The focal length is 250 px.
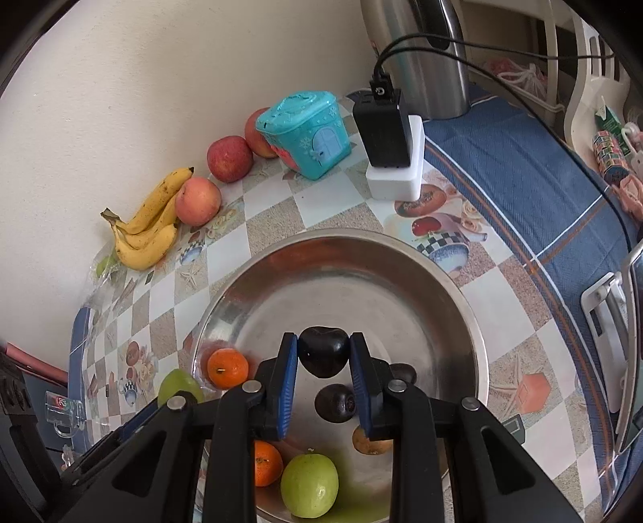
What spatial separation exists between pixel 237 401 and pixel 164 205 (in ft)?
1.343

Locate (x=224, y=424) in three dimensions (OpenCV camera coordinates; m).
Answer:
(-0.028, 0.043, 0.058)

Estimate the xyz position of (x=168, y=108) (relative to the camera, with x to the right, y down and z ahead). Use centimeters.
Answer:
(-25.7, -28.5, 28.3)

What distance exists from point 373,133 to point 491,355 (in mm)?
191

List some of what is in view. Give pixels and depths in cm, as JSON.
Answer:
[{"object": "green apple", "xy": [309, 484], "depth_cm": 11.5}, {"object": "dark plum", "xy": [323, 352], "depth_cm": 11.4}]

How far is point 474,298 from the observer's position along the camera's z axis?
0.524ft

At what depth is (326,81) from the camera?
0.330m

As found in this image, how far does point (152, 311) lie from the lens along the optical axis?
304 mm

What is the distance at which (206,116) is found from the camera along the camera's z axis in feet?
1.061

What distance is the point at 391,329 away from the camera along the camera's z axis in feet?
0.578

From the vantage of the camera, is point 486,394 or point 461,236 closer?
point 486,394

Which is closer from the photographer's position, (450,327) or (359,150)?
(450,327)

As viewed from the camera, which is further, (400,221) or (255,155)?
(255,155)

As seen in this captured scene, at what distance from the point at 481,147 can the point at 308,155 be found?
20.2 centimetres

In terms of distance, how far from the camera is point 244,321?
22.4cm

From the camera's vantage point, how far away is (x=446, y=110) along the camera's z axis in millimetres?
242

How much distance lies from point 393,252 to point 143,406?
36.8 cm

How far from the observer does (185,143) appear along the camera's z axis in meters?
0.348
